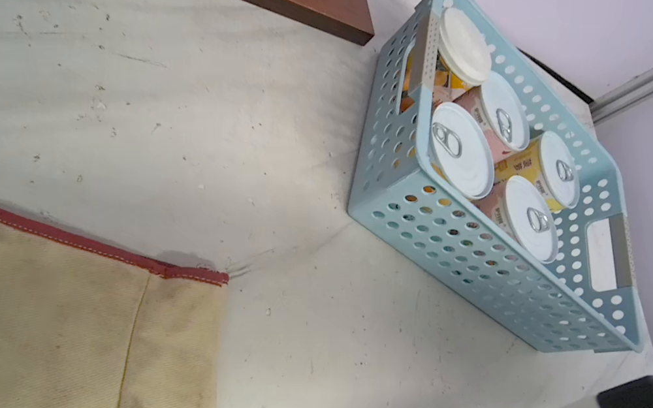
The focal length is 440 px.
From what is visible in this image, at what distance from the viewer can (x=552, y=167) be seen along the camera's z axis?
0.46 meters

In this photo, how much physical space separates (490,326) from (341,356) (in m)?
0.19

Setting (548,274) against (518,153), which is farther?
(518,153)

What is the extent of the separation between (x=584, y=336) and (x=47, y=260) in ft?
1.37

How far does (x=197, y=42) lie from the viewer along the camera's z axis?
12.25 inches

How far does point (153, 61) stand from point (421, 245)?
0.23 m

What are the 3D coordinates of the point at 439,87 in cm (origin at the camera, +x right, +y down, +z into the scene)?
(9.5, -9.1, 39.7)

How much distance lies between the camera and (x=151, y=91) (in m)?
0.27

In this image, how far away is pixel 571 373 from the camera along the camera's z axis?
0.47m

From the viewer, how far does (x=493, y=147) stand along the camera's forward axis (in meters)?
0.42

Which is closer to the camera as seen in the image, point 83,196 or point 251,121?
point 83,196

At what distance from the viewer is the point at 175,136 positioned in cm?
27.3

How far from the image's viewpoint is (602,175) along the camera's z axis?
51.9cm

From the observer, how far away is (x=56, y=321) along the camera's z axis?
18.5cm

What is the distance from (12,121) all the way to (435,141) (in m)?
0.27

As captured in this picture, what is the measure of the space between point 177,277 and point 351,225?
155 millimetres

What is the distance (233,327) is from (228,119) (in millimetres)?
133

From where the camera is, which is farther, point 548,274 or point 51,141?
point 548,274

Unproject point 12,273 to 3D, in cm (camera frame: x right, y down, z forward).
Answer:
(-13.8, 2.8, 18.1)

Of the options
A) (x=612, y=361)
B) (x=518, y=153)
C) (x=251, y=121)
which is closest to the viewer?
(x=251, y=121)

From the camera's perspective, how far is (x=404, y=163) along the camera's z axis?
0.974 ft

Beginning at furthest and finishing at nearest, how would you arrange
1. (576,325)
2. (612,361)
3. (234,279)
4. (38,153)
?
(612,361) → (576,325) → (234,279) → (38,153)

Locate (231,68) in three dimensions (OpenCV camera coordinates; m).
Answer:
(-0.069, -0.089, 0.322)
